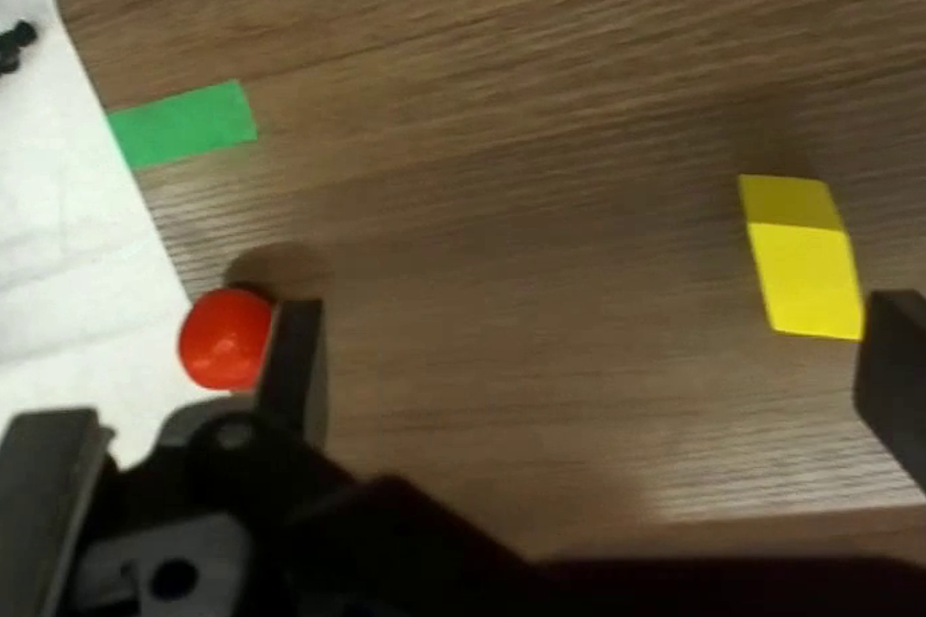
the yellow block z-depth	303 millimeters.
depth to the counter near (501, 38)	335 millimeters.
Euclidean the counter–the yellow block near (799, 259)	120 millimeters.
